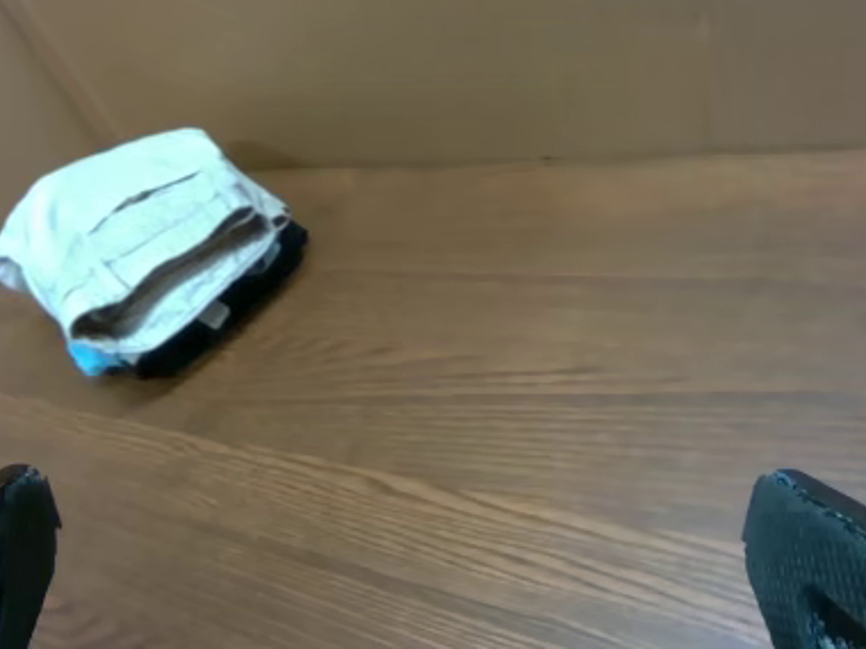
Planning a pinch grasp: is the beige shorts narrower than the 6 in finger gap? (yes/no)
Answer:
no
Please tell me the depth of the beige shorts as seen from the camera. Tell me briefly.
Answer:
Somewhere near 28.9 in.
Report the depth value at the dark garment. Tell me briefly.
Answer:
30.6 in, roughly.
